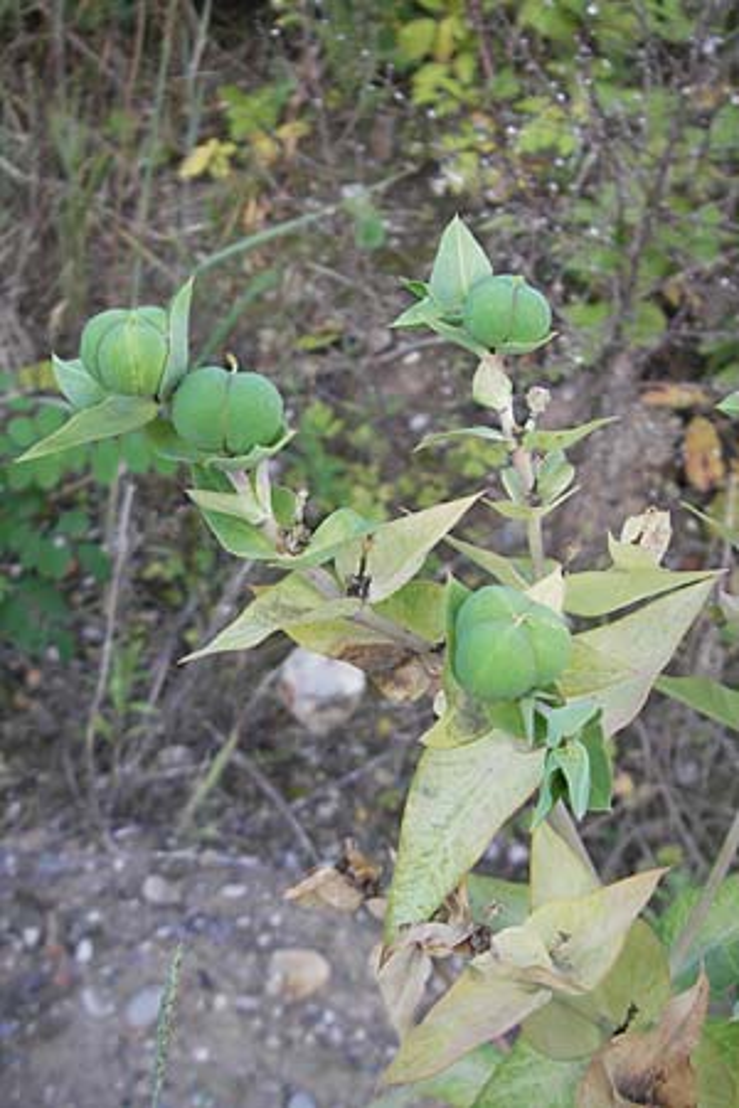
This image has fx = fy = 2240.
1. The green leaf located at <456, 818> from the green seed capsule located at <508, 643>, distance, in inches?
2.0 inches
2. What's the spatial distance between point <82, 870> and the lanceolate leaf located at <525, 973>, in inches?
12.0 inches
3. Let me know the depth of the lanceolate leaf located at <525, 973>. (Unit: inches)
11.2 inches
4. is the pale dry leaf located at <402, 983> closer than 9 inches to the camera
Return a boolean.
false
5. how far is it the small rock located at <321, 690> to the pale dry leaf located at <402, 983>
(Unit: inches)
11.8 inches
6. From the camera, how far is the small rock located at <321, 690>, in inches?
23.8 inches
